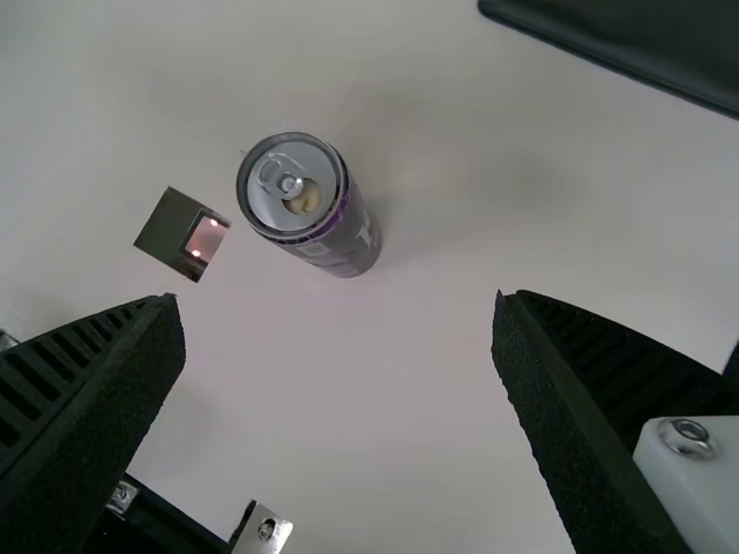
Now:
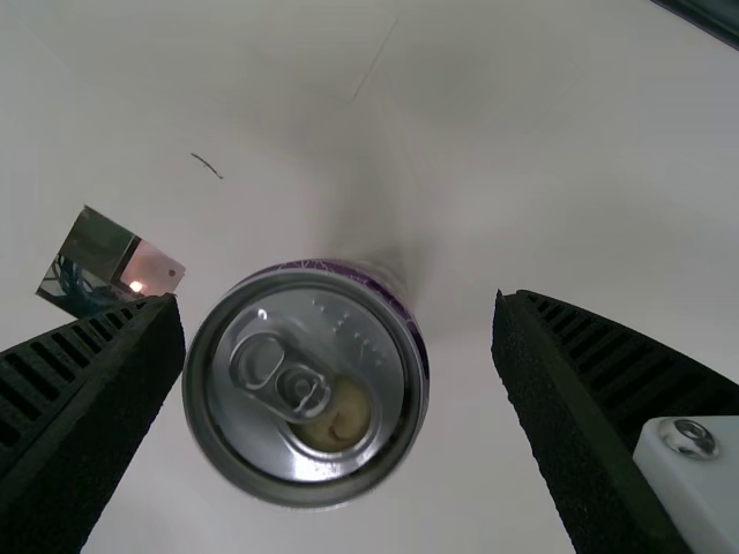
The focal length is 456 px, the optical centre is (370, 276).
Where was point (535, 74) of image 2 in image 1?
[461, 86]
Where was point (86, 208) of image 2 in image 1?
[169, 188]
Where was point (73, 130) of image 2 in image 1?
[164, 140]
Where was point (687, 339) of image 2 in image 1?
[581, 254]
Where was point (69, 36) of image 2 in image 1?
[166, 84]
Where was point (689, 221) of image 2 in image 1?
[574, 173]
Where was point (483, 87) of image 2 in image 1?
[427, 96]
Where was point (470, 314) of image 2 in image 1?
[425, 244]
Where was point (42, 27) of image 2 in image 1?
[150, 80]
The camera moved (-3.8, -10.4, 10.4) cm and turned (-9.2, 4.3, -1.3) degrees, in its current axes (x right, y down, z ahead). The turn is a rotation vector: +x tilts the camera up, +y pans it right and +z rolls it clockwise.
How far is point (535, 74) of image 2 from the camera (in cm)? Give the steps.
In image 1: (461, 86)
Lens distortion: small
With the camera's turn undone = (461, 86) rotated by (9.2, -4.3, 1.3) degrees = (437, -2)
Disparity in x = 437 - 535 = -98 px
Pixels from centre = 437 - 370 = 67 px
Depth = (focal length · move right - pixels from centre · move ahead) / disparity = (456 · (-3.8) - 67 · 10.4) / (-98) = (-1732.8 - 696.8) / (-98) = -2429.6 / (-98) = 24.8 cm
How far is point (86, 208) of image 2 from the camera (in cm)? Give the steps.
In image 1: (169, 188)
Lens distortion: small
With the camera's turn undone = (169, 188) rotated by (9.2, -4.3, 1.3) degrees = (119, 98)
Disparity in y = 98 - 208 = -110 px
Pixels from centre = 98 - 276 = -178 px
Depth = (focal length · move down - pixels from centre · move ahead) / disparity = (456 · (-10.4) - (-178) · 10.4) / (-110) = (-4742.4 - (-1851.2)) / (-110) = -2891.2 / (-110) = 26.3 cm
